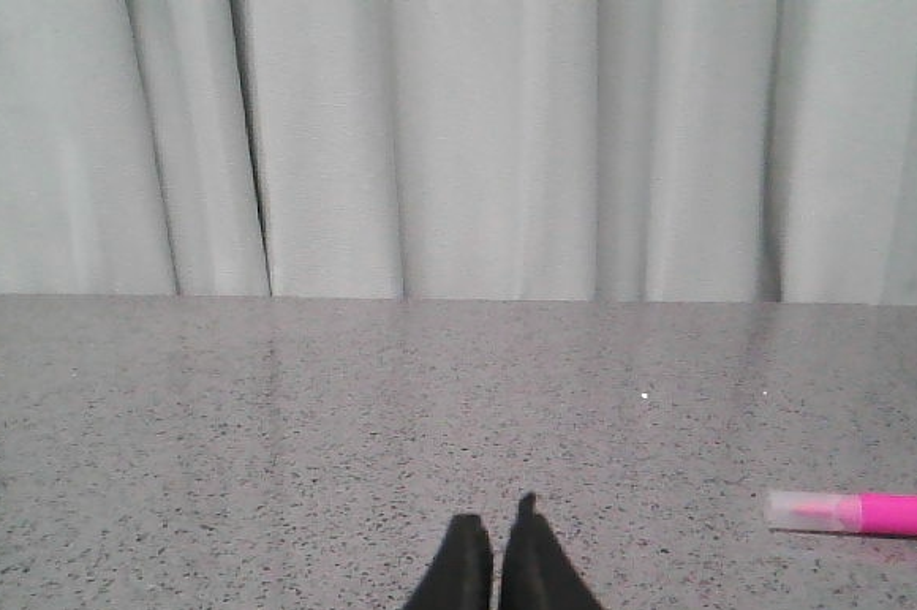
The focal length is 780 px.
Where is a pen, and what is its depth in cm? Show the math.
Pixel: (884, 515)
Edges: (883, 535), (885, 494)
Size in the image = sqrt((885 - 883)^2 + (535 - 494)^2) = 41 px
Actual size: about 1.6 cm
Depth = focal length * actual size / size in the image = 780 * 1.6 / 41 = 30.4 cm
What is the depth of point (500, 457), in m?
0.38
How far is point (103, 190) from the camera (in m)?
0.59
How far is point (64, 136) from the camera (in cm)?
58.0
